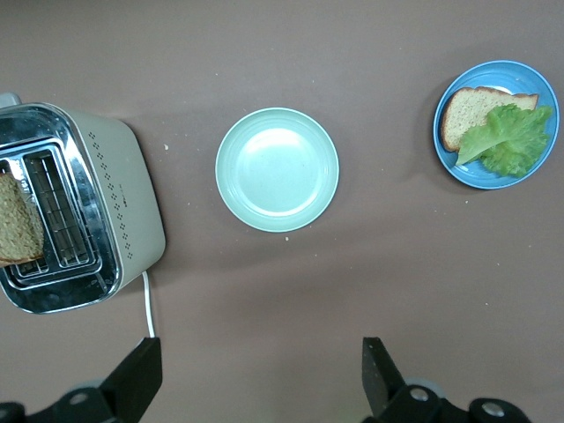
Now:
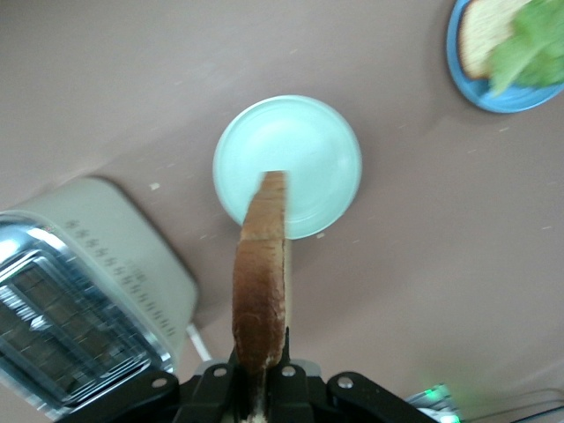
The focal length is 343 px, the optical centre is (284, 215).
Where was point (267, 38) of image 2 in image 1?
[296, 64]
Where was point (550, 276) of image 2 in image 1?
[480, 352]
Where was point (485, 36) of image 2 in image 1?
[464, 119]
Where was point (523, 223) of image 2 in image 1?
[466, 292]
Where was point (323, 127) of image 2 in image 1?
[317, 146]
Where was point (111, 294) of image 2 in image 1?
[97, 198]
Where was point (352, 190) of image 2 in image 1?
[325, 207]
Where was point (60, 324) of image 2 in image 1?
[45, 210]
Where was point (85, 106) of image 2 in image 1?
[139, 66]
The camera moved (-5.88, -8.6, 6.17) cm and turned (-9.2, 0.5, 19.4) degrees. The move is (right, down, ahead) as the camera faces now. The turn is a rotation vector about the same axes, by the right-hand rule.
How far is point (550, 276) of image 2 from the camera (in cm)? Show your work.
In image 1: (480, 352)
Lens distortion: small
With the camera's turn undone = (480, 352) rotated by (9.2, -0.5, -19.4) degrees = (494, 224)
Shift in x = 494 - 550 = -56 px
Pixels from centre = 494 - 284 = 210 px
Depth = (focal length · move right - pixels from centre · move ahead) / shift = (343 · (-5.88) - 210 · 6.17) / (-56) = (-2016.84 - 1295.7) / (-56) = -3312.54 / (-56) = 59.2 cm
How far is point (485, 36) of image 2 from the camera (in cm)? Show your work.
In image 1: (464, 119)
Lens distortion: small
With the camera's turn undone = (464, 119) rotated by (9.2, -0.5, -19.4) degrees = (419, -2)
Shift in x = 419 - 485 = -66 px
Pixels from centre = 419 - 284 = 135 px
Depth = (focal length · move right - pixels from centre · move ahead) / shift = (343 · (-5.88) - 135 · 6.17) / (-66) = (-2016.84 - 832.95) / (-66) = -2849.79 / (-66) = 43.2 cm
